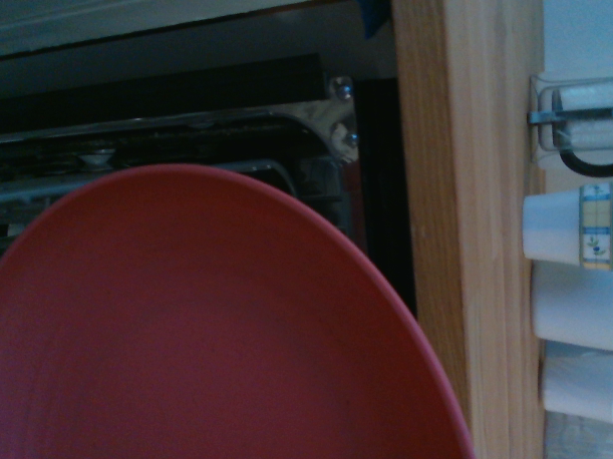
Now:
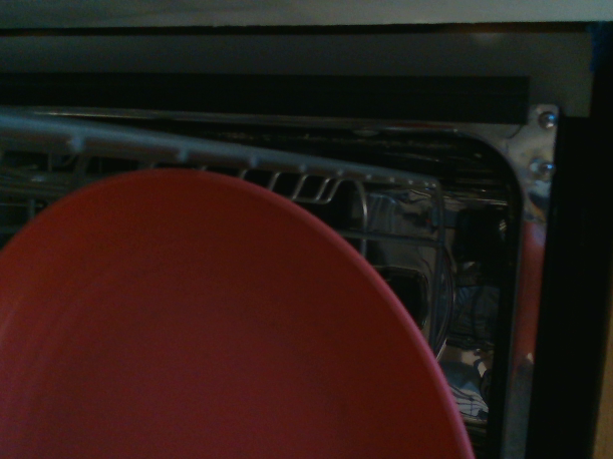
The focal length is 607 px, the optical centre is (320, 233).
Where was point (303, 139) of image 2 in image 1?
[155, 137]
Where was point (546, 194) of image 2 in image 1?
[356, 164]
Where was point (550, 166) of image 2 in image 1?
[354, 136]
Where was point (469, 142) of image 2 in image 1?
[288, 122]
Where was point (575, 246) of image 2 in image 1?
[390, 206]
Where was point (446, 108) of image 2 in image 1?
[257, 94]
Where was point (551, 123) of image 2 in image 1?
[348, 94]
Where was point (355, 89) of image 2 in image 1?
[179, 86]
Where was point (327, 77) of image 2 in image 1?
[154, 78]
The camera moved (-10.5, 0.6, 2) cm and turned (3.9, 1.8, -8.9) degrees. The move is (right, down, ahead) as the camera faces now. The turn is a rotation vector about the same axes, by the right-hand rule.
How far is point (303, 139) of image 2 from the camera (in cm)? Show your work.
Match in image 1: (155, 137)
Lens distortion: small
Without the rotation = (155, 137) rotated by (-3.9, -1.8, 8.9) degrees = (150, 152)
Shift in x = 150 - 303 = -153 px
Pixels from centre = 150 - 320 = -170 px
Depth = (focal length * move right - pixels from centre * move ahead) / shift = (607 * (-10.5) - (-170) * 2) / (-153) = (-6373.5 - (-340)) / (-153) = -6033.5 / (-153) = 39.4 cm
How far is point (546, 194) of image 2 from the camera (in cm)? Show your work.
Match in image 1: (356, 164)
Lens distortion: small
Without the rotation = (356, 164) rotated by (-3.9, -1.8, 8.9) degrees = (344, 210)
Shift in x = 344 - 546 = -202 px
Pixels from centre = 344 - 320 = 24 px
Depth = (focal length * move right - pixels from centre * move ahead) / shift = (607 * (-10.5) - 24 * 2) / (-202) = (-6373.5 - 48) / (-202) = -6421.5 / (-202) = 31.8 cm
